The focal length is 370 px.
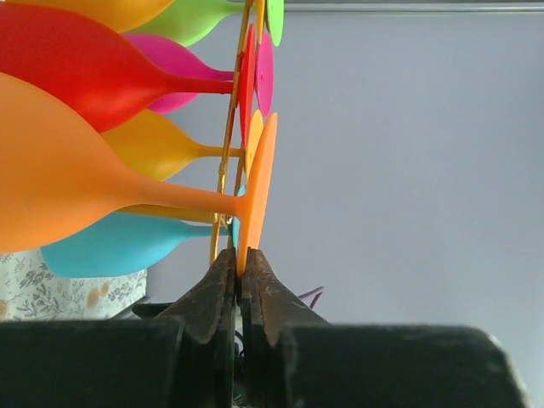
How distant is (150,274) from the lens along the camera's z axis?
92.1 cm

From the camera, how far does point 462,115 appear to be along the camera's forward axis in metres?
0.822

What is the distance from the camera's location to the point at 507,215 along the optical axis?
0.825 meters

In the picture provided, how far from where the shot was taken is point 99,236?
28.4cm

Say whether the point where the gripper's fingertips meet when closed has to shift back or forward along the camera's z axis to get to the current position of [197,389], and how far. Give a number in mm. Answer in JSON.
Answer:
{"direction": "back", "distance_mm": 101}

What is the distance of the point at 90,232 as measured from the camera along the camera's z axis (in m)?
0.283

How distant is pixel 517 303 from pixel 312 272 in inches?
17.84

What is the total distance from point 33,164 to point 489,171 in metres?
0.898

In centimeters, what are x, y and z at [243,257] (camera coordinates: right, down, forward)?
(-1.0, 1.8, 12.0)

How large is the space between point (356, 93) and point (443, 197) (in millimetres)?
303

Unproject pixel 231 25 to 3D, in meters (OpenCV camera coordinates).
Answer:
(-0.096, -0.419, 0.855)

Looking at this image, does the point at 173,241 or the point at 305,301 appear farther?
the point at 305,301

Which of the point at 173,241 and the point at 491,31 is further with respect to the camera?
the point at 491,31

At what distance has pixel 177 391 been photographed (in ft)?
0.113

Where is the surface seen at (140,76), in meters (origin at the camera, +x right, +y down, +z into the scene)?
(-0.082, -0.079, 0.222)

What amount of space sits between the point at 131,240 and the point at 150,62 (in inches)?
5.50

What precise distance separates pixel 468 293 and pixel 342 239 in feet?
1.000

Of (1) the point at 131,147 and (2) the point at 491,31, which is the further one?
(2) the point at 491,31

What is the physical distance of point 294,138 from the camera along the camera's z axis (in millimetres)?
860

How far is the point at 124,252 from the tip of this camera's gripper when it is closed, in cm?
18.0

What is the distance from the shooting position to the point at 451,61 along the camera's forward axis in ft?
2.681

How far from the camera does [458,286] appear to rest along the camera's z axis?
0.847 meters

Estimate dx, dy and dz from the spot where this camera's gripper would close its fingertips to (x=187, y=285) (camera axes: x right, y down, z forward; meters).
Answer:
(-0.205, 0.186, 0.769)

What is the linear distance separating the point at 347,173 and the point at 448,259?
297 millimetres

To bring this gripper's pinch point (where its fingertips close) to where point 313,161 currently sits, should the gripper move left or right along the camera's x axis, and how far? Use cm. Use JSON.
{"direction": "right", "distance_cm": 10.6}
